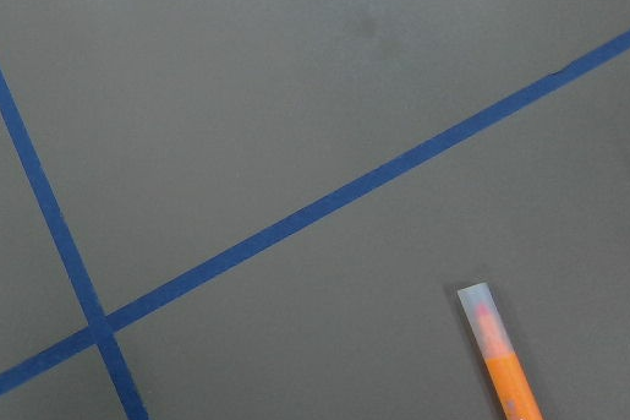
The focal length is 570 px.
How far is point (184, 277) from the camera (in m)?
0.31
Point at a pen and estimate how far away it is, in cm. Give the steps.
Position in the image: (522, 414)
Opposite edges: (489, 372), (517, 360)
Size in the image = √((517 - 489)² + (372 - 360)²) = 30 px
Real size ≈ 1.5 cm
Depth = focal length · real size / size in the image = 570 · 1.5 / 30 = 28.5 cm
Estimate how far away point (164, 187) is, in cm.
33.2
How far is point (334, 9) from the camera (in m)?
0.37
